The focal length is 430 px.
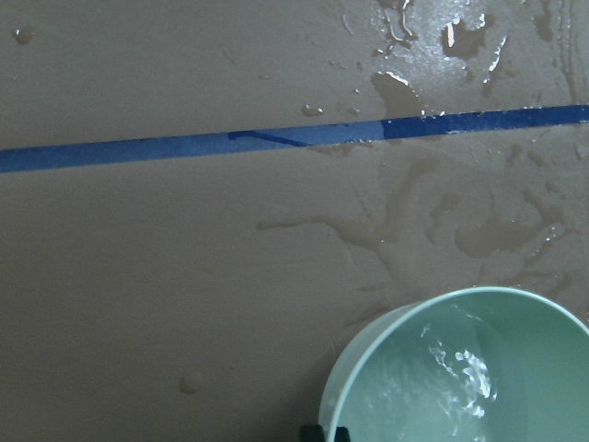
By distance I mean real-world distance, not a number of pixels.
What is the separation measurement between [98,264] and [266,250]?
0.237ft

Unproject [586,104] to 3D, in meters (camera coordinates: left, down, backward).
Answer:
(-0.160, -0.065, -0.233)

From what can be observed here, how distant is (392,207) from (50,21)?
175mm

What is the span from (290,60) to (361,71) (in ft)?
0.116

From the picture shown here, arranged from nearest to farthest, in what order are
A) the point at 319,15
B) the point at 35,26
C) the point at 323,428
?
the point at 323,428 < the point at 35,26 < the point at 319,15

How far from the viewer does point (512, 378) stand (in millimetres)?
197

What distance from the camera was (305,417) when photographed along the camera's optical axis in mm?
194

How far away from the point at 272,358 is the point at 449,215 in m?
0.111

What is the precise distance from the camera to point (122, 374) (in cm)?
18.1

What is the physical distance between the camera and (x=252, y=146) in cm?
19.8

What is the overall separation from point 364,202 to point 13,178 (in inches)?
6.07

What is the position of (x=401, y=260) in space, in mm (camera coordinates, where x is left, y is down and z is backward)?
(-52, 18, -208)

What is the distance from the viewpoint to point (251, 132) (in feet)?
0.651

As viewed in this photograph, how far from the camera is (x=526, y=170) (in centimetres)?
22.4

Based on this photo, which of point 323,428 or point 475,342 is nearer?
point 323,428

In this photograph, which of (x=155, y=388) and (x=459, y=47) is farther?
(x=459, y=47)

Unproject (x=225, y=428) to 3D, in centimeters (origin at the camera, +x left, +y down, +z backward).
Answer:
(3.1, 9.0, -18.7)

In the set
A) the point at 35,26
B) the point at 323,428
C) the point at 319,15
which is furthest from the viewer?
the point at 319,15

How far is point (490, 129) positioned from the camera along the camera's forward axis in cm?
22.1

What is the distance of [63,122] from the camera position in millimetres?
184

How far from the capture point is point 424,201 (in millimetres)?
212

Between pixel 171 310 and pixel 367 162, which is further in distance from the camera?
pixel 367 162

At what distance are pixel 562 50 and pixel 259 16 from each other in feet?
0.544
